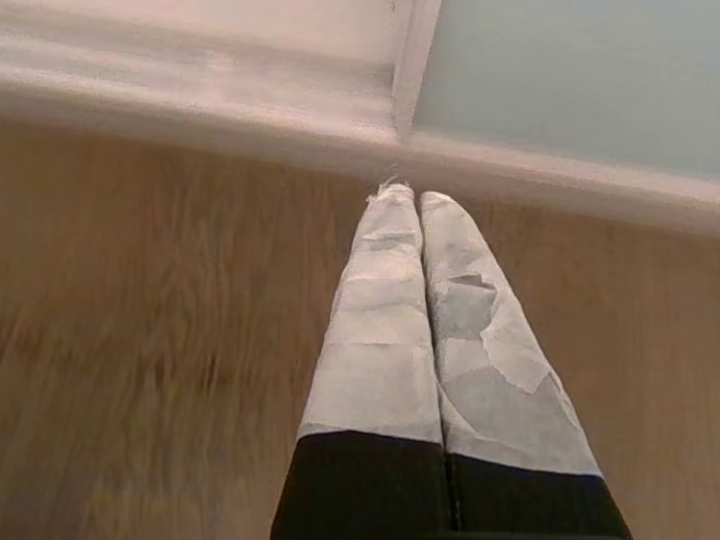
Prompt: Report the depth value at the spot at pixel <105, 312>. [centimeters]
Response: Around 74.7 centimeters.

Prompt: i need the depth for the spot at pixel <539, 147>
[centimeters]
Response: Estimated at 74.8 centimeters.

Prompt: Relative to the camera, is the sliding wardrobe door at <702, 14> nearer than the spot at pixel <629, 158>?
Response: yep

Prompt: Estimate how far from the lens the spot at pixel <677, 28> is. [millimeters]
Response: The depth is 560 millimeters.

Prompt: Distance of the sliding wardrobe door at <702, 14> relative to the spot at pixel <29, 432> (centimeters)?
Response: Around 74.4 centimeters.

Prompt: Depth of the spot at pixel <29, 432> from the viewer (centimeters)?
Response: Looks like 69.4 centimeters.

